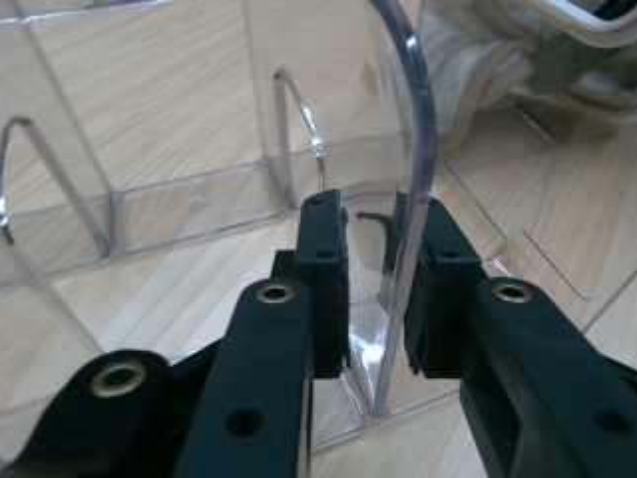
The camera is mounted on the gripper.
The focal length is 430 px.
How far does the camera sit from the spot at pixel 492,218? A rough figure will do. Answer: 20 cm
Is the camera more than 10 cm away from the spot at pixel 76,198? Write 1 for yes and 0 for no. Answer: 1
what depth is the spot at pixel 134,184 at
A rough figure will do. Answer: 22 cm
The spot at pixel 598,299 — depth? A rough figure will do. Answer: 17 cm
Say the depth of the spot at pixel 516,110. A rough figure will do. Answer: 26 cm
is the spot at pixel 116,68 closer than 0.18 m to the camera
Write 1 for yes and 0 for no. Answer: 0
